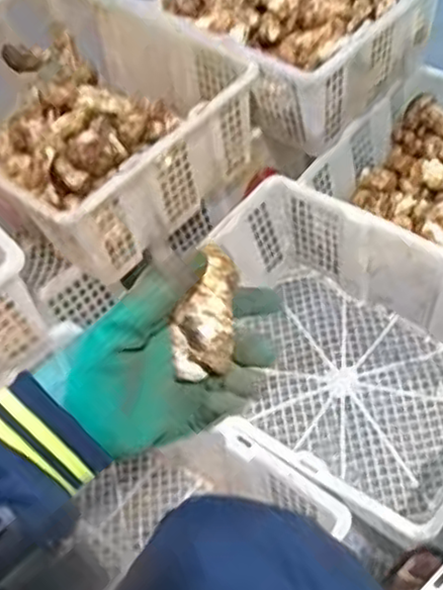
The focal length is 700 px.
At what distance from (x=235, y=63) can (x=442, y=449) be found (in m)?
0.588

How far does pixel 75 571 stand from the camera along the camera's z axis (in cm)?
40.5

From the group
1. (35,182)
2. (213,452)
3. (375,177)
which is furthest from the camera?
(375,177)

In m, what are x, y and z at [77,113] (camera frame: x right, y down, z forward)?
(-0.204, -0.261, 1.066)

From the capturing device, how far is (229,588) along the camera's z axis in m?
0.416

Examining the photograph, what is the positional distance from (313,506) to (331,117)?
21.67 inches

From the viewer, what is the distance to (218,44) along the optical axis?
978 millimetres

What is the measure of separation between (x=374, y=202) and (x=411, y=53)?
24.3cm

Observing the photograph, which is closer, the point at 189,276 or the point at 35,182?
the point at 189,276

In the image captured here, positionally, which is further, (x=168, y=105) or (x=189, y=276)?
(x=168, y=105)

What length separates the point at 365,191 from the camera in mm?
1089

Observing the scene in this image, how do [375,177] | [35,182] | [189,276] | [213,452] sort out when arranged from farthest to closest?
[375,177] > [35,182] > [213,452] > [189,276]

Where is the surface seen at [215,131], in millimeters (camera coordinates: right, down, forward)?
(-4, -215, 948)

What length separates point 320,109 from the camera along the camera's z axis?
37.99 inches

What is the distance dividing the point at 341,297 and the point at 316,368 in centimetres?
14.1

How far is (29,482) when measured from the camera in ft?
1.200

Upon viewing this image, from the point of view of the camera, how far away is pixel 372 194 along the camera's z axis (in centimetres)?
108.3

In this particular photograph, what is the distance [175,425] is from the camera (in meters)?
0.420

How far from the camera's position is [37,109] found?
107.9 centimetres

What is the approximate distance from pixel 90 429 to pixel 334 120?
0.737m

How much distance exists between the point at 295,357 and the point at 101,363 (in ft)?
2.146

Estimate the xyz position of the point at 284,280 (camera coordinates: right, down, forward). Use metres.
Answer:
(0.102, -0.023, 1.108)
